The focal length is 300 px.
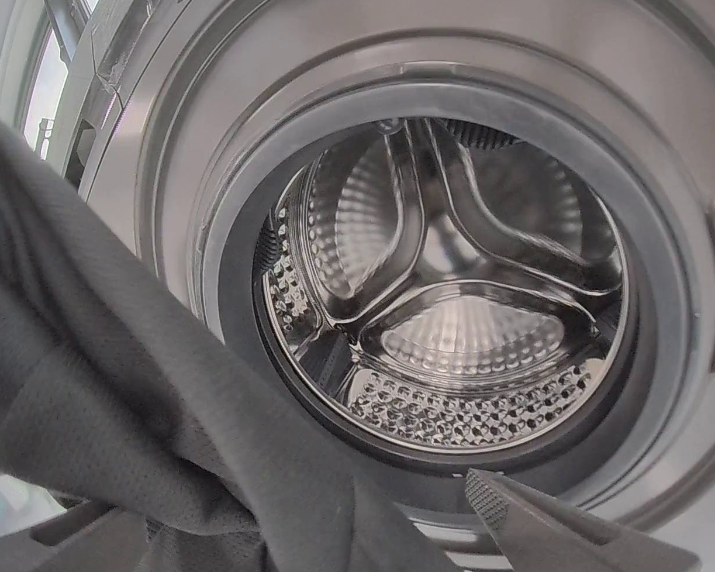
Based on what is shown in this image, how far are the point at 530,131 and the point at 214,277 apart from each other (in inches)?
7.81

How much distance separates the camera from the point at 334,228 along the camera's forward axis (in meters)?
0.488

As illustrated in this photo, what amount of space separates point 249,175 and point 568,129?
149mm

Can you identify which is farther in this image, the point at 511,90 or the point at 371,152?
the point at 371,152

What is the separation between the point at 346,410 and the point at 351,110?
0.293 metres

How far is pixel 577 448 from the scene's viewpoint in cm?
18.6

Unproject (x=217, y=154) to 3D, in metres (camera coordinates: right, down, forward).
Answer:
(-0.082, -0.082, 0.166)

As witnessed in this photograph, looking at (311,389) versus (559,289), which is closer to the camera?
(311,389)

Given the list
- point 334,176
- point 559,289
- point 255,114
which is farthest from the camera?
point 334,176

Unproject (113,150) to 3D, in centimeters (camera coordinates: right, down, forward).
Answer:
(-18.6, -11.3, 18.4)

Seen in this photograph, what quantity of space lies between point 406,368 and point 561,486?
1.112ft

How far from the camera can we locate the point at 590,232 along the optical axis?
354 millimetres

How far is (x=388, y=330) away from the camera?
0.523 m

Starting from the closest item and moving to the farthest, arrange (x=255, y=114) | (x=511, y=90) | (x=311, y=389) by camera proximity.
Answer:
1. (x=511, y=90)
2. (x=255, y=114)
3. (x=311, y=389)

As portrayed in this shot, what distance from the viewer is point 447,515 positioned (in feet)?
0.691

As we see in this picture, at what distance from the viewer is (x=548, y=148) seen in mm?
104

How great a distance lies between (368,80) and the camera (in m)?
0.120

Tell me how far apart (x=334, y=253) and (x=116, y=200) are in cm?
33.8

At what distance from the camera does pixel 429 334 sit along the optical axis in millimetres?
492

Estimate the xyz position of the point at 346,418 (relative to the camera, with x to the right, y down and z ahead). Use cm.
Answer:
(-1.0, 14.4, 31.2)

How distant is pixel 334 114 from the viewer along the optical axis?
5.06 inches

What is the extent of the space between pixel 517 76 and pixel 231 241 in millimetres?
179

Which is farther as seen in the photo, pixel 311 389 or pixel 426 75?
pixel 311 389
